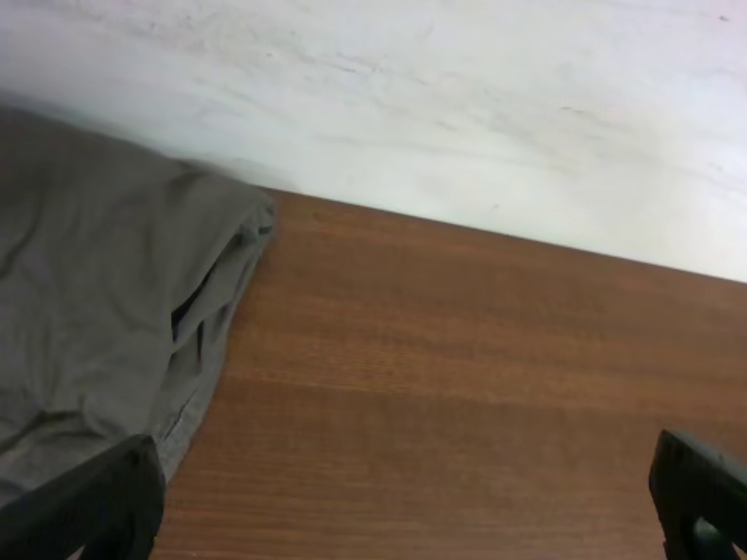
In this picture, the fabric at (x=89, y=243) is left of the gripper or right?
Left.
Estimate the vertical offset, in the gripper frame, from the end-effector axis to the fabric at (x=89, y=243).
Down by 1.2 inches.
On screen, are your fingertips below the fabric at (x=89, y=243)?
Yes.
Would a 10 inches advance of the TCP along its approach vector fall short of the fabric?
No.
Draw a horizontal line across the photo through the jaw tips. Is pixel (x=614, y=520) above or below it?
Below.
